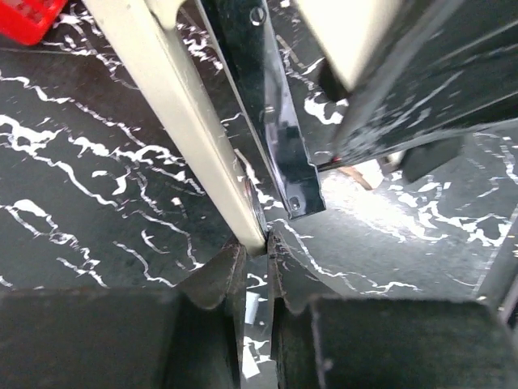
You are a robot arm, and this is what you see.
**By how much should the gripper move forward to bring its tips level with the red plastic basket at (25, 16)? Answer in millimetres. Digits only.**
163

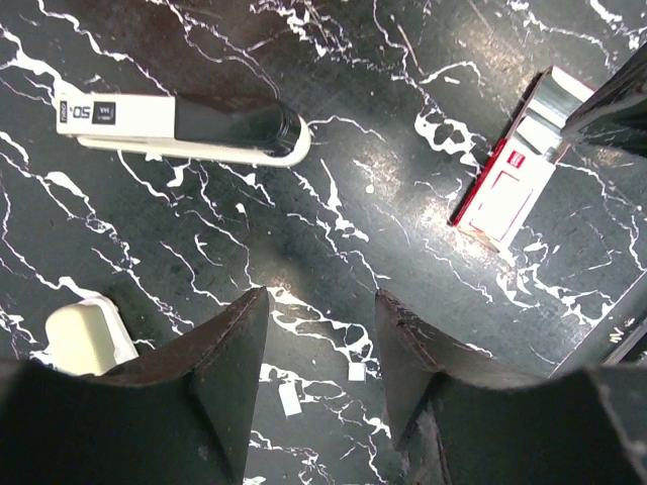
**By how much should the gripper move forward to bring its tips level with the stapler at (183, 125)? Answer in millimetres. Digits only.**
107

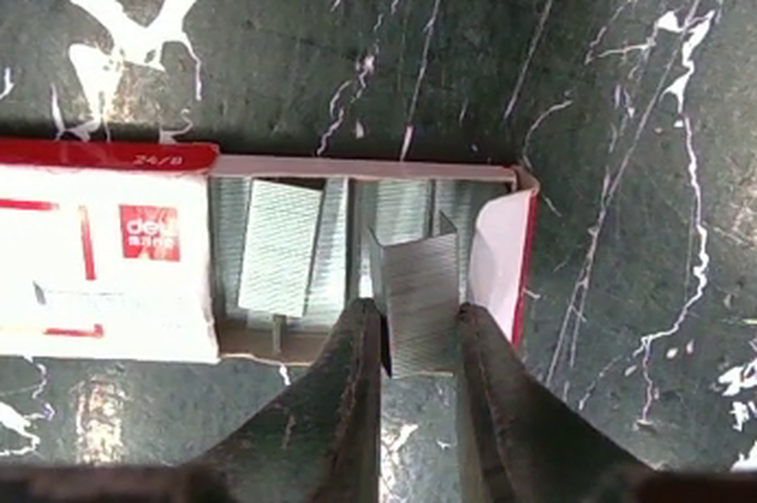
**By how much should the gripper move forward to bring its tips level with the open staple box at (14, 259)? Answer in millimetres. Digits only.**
8

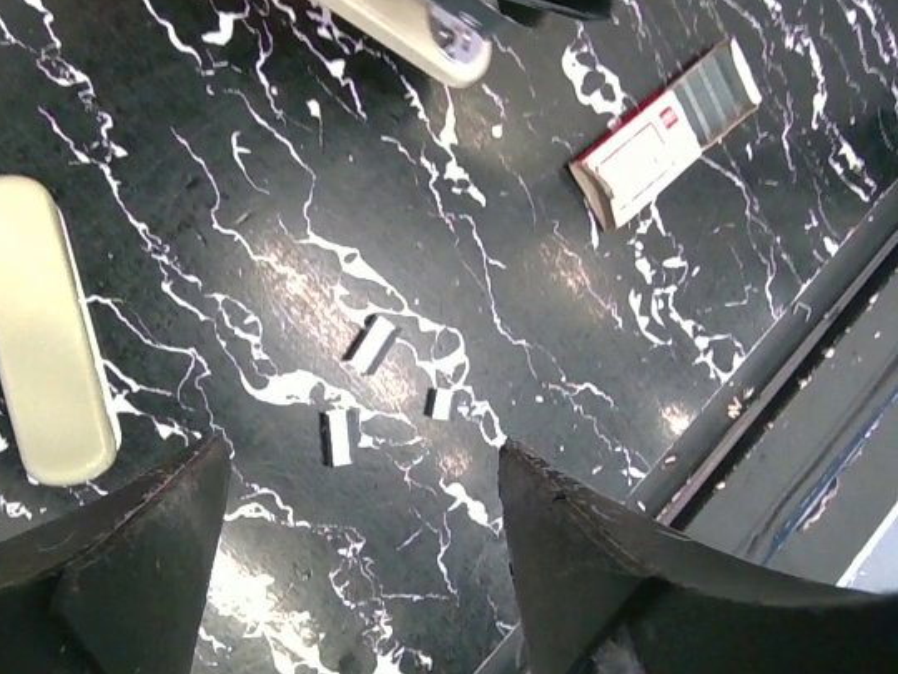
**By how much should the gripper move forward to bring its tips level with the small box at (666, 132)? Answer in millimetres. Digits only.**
227

